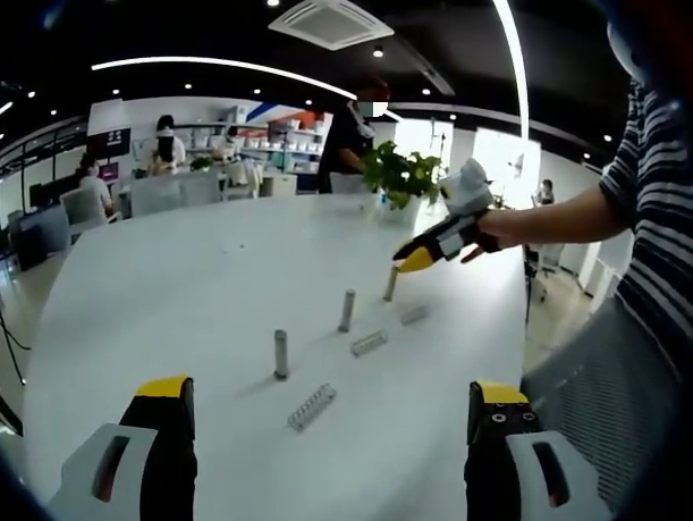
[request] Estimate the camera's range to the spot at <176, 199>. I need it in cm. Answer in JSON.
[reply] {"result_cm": 85.2}
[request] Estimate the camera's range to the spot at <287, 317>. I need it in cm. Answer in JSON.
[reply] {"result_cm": 31.0}
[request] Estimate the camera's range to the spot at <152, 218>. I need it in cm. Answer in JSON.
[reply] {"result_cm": 70.1}
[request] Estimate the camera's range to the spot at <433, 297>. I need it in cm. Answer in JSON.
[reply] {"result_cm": 40.9}
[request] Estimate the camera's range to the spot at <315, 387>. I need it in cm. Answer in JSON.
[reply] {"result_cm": 21.1}
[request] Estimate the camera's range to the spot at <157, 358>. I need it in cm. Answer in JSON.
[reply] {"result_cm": 19.1}
